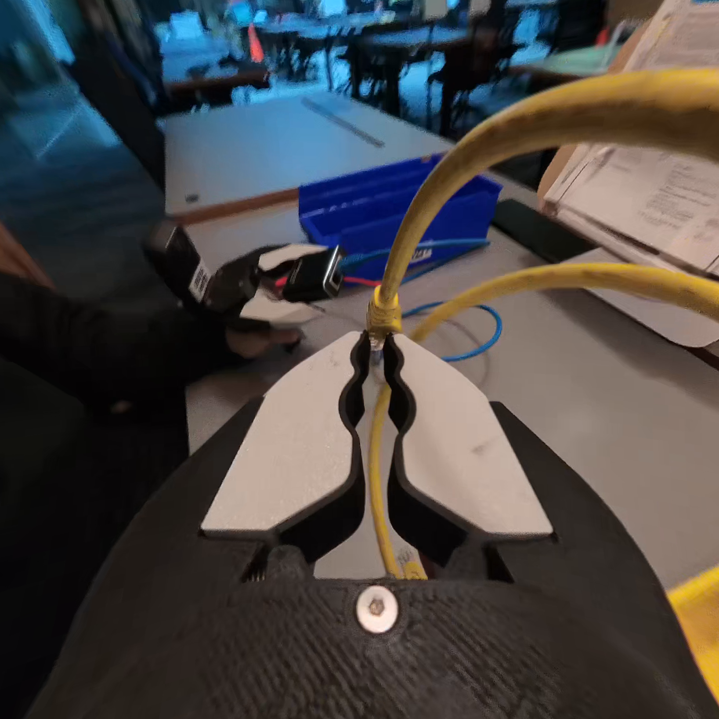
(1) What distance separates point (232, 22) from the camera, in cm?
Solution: approximately 497.6 centimetres
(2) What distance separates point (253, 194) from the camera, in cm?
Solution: approximately 84.6 centimetres
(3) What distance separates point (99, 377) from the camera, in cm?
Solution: approximately 45.3 centimetres
